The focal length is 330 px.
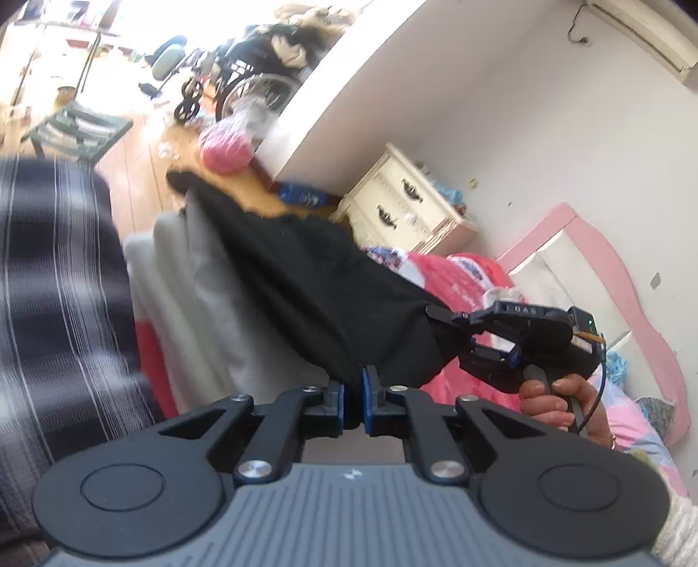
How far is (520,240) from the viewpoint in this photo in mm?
1503

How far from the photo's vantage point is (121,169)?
1.000m

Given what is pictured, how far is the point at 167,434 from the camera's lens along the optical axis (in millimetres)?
70

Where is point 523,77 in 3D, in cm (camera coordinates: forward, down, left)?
(139.6, -132.0, -102.7)

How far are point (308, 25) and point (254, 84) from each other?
43.2 cm

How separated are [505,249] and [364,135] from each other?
961 mm

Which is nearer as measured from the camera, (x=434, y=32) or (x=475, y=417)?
(x=475, y=417)

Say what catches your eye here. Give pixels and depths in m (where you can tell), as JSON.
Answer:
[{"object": "pink bag", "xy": [226, 148], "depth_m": 1.358}, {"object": "grey-white blanket", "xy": [196, 279]}, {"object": "black garment", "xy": [313, 279]}, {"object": "dark striped fabric", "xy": [56, 284]}, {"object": "wheelchair", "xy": [252, 79], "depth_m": 1.364}]

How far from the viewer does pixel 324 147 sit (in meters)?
1.485

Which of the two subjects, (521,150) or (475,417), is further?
(521,150)

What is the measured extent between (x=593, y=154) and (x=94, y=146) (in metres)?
2.106

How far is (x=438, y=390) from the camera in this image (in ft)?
1.863

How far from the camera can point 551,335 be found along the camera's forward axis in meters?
0.223

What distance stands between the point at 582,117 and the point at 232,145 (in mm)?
1867

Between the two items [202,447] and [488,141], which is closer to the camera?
[202,447]

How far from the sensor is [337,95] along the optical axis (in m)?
1.270

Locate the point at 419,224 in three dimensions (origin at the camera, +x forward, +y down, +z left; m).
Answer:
(1.487, -0.350, -0.326)

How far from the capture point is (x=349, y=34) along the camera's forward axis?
3.931ft
